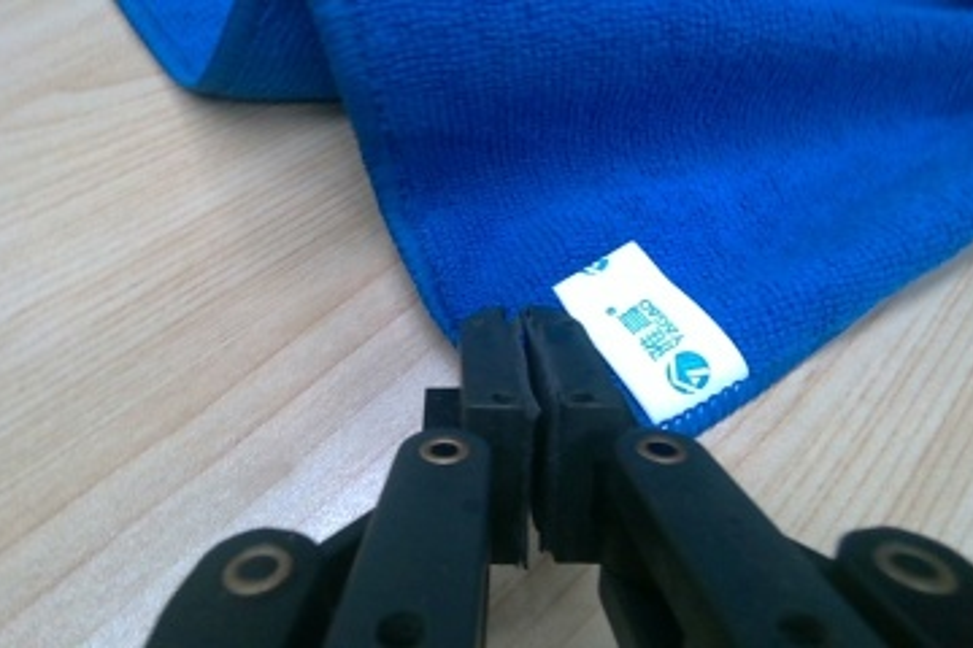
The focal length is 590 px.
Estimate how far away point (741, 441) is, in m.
0.110
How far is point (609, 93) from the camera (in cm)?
12.8
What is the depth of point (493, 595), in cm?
9.8
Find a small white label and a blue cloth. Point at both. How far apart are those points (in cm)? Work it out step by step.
Small white label: at (674, 357), depth ≈ 11.6 cm
Blue cloth: at (777, 139), depth ≈ 12.9 cm
Offset across the image ≈ 5.5 cm
Depth offset = 12.9 - 11.6 = 1.3 cm
Total distance = √(offset across the image² + depth offset²) = √(5.5² + 1.3²) = 5.7 cm
